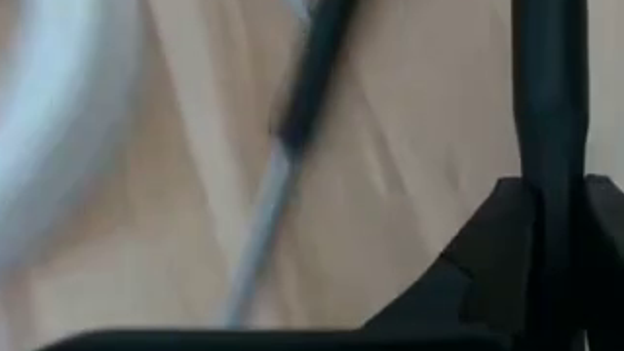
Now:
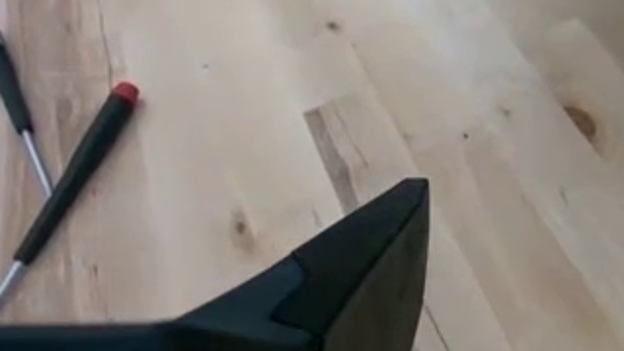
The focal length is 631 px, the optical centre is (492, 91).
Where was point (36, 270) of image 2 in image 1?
[319, 163]
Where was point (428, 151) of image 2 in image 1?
out of view
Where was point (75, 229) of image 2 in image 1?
[374, 75]
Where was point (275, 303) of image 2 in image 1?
on the gripper
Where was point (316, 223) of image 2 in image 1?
out of view
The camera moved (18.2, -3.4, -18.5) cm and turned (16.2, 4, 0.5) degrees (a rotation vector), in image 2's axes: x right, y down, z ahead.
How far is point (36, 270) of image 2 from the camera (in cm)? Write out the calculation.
Match in image 1: (319, 163)
Lens distortion: too large to triangulate
Estimated depth ≈ 31.9 cm
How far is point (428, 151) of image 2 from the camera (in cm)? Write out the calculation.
Match in image 1: out of view, so can't triangulate
Estimated depth ≈ 34.6 cm
